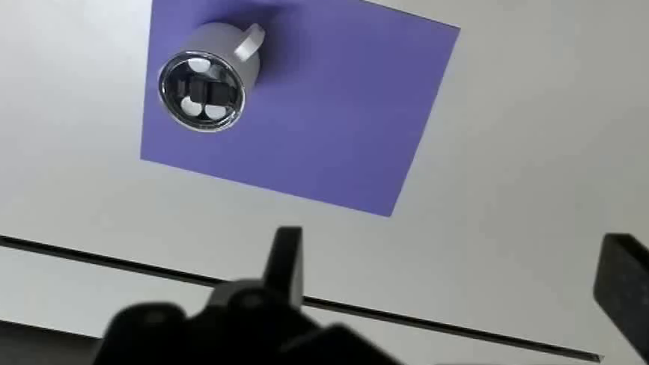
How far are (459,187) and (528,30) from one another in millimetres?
211

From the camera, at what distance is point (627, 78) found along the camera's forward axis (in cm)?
61.5

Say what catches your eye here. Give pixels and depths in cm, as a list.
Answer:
- sliding lid [203, 92]: 54.9 cm
- mug [215, 38]: 55.5 cm

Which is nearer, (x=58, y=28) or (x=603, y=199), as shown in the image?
(x=58, y=28)

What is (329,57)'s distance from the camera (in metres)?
0.620

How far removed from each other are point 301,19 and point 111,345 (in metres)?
0.538

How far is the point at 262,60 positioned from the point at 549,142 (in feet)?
1.176

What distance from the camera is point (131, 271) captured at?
2.648ft

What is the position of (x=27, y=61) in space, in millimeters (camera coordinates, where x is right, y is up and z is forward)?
(-336, 137, 641)

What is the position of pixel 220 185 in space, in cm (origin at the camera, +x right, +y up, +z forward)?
(-13.4, -0.4, 72.0)

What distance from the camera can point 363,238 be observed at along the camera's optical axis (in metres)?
0.756

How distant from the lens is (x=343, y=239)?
0.759m

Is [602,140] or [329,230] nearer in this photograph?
[602,140]

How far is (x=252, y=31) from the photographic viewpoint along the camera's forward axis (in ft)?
1.791

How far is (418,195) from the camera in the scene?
71.3 centimetres

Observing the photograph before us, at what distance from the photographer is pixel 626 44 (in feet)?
1.947

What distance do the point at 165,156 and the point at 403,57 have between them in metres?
0.319

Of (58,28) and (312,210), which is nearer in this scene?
(58,28)
